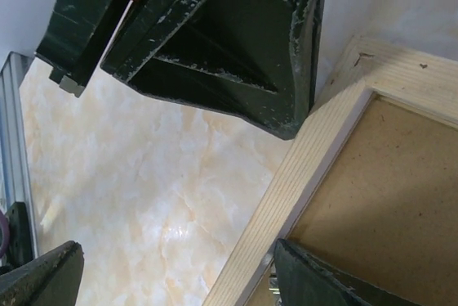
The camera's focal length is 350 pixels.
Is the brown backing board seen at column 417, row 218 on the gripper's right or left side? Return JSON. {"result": "right"}
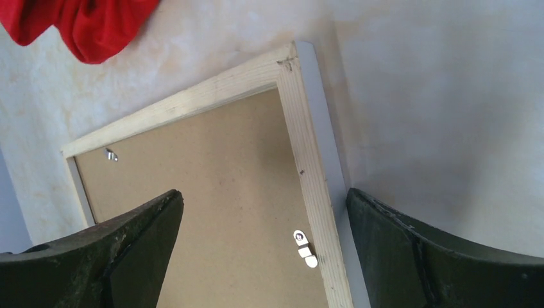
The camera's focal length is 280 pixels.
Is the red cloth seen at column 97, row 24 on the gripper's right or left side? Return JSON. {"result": "left"}
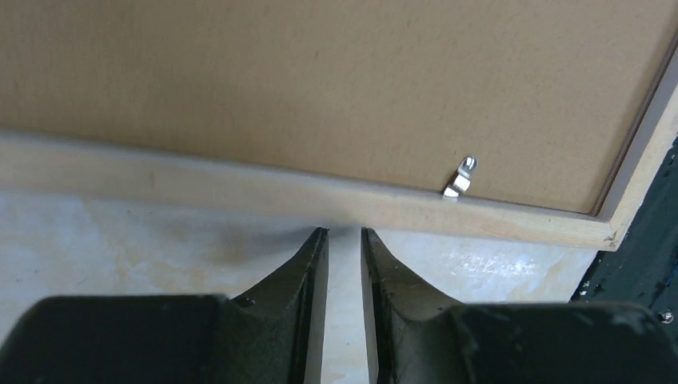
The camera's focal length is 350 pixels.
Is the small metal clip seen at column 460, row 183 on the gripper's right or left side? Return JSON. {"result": "right"}
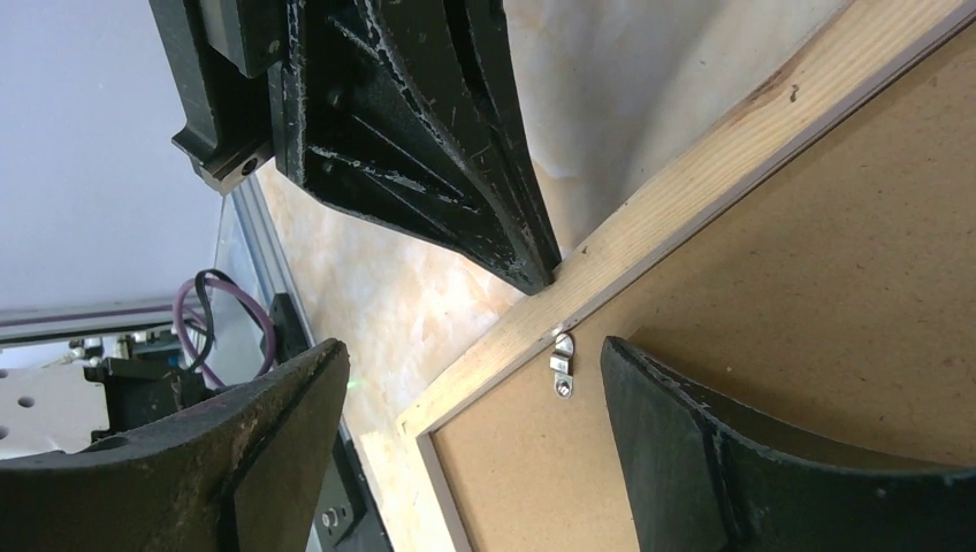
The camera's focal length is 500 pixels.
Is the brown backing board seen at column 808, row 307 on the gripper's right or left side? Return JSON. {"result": "right"}
